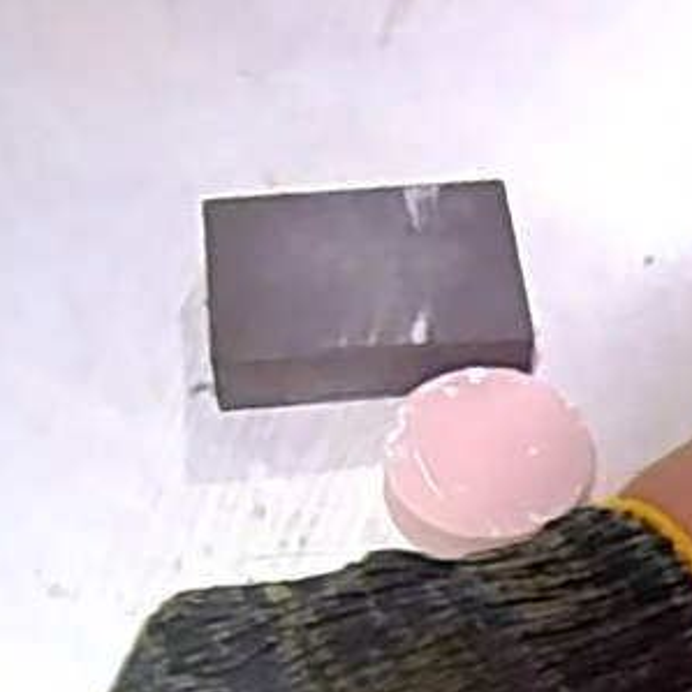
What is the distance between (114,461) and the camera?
48.3 centimetres

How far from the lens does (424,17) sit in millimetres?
635

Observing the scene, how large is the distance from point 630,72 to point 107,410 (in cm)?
24.2

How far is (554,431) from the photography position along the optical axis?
1.530 ft

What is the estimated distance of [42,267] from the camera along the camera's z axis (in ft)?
1.86

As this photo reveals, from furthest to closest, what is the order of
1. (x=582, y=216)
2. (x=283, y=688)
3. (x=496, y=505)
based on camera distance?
(x=582, y=216) → (x=496, y=505) → (x=283, y=688)

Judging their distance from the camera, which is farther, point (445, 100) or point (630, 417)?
point (445, 100)

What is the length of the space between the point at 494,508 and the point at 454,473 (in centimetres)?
1.7

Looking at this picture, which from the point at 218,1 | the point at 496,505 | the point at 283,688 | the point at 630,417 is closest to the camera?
the point at 283,688

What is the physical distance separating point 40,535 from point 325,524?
0.274 ft

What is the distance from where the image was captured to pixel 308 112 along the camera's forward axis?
59.0 cm

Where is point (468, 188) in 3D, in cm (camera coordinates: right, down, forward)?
(4.1, -5.2, 53.0)

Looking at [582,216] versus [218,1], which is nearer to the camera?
[582,216]

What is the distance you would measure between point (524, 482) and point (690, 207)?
0.507 feet

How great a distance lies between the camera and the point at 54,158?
0.60m

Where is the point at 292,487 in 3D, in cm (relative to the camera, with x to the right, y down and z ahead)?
(-1.6, 4.3, 47.9)

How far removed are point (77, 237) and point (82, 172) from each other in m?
0.03

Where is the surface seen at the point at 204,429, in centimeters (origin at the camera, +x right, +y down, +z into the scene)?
(-4.4, 2.6, 50.2)

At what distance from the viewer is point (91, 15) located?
64.9 cm

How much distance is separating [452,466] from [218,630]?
204 millimetres

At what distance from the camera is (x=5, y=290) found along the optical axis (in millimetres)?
558

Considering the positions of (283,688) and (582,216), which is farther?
(582,216)

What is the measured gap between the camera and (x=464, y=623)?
10.01 inches
